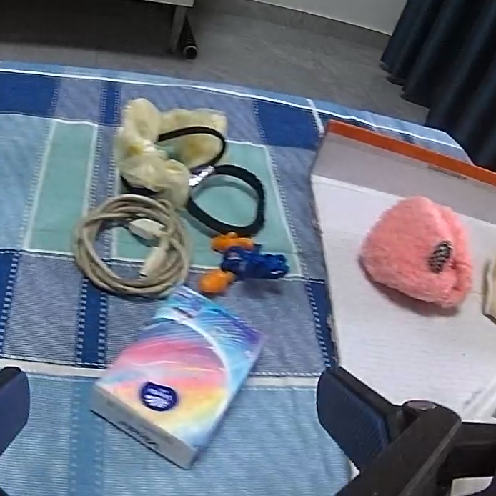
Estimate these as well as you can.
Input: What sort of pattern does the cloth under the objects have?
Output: Checks and stripes
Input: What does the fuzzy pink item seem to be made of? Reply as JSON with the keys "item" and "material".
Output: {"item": "fuzzy pink item", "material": "plush fabric"}
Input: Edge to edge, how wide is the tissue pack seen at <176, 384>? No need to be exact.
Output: 5 cm
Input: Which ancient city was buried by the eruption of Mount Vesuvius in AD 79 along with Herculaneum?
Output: Pompeii was buried along with Herculaneum when Mount Vesuvius erupted in AD 79.
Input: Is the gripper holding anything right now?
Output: No, nothing
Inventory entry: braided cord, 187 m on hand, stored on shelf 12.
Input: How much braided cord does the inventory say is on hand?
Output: The inventory lists 187 m of braided cord on hand.
